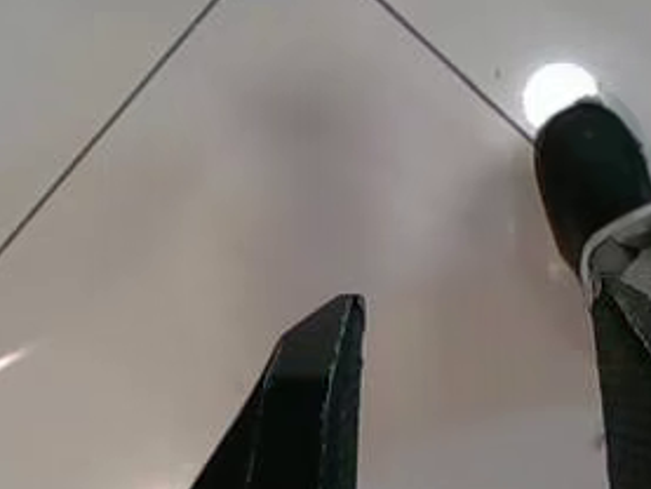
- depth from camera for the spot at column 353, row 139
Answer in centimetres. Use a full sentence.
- The range from the camera to the spot at column 353, row 139 is 63.0 centimetres.
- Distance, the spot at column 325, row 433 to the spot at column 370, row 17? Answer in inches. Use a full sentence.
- The estimated distance from the spot at column 370, row 17 to the spot at column 325, row 433 is 21.9 inches.
